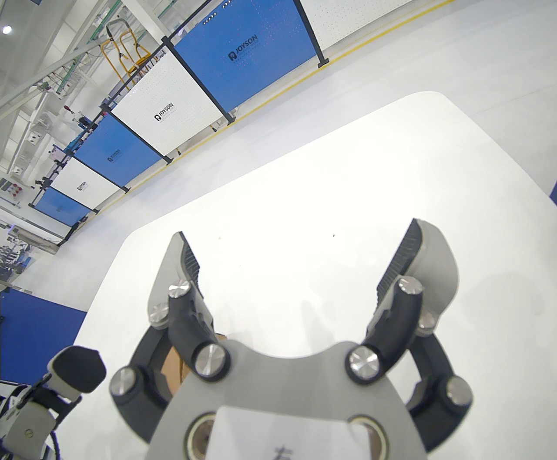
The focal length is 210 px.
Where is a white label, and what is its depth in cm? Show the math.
Pixel: (242, 433)
Edges: (211, 433), (367, 433)
Apparent span = 367 − 211 = 156 px
Actual span ≈ 3.5 cm
Distance = focal length × actual span / apparent span = 210 × 3.5 / 156 = 4.7 cm
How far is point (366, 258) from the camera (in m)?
0.26
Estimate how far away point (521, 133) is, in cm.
93.4
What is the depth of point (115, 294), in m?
0.55
